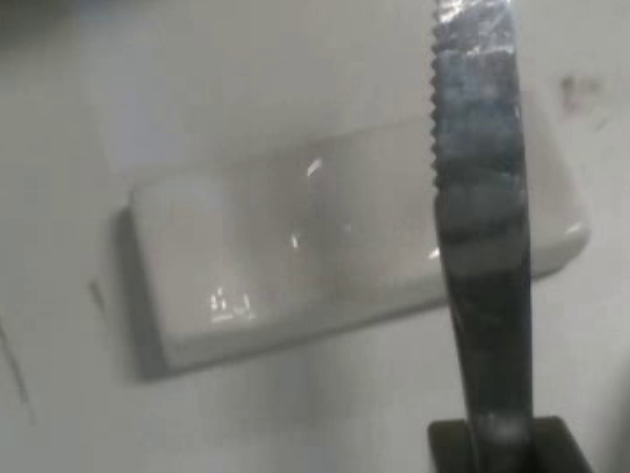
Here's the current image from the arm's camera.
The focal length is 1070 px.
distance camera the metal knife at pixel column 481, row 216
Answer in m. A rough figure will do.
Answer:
Roughly 0.17 m from the viewpoint.
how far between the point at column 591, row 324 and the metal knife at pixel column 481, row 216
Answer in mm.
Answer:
About 113 mm, straight-line.
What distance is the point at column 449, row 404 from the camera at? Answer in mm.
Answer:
Roughly 260 mm.
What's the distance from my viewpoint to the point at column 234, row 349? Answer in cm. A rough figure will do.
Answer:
I'd estimate 25 cm.
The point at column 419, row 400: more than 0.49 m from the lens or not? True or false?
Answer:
false
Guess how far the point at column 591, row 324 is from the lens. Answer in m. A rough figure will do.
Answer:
The camera is 0.27 m from the point at column 591, row 324.
